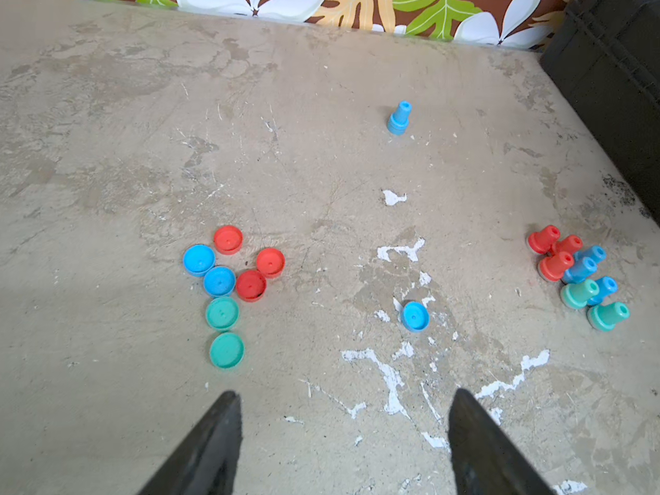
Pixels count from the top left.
**Question:** Is the gripper's horizontal pixel coordinate larger or smaller than the lone blue cap at column 416, row 316's, when x is measured from the right edge of the camera image?
**Answer:** larger

**Question:** Could a small leftward step, from the camera's view, help line the gripper up with the lone blue cap at column 416, row 316?
**Answer:** no

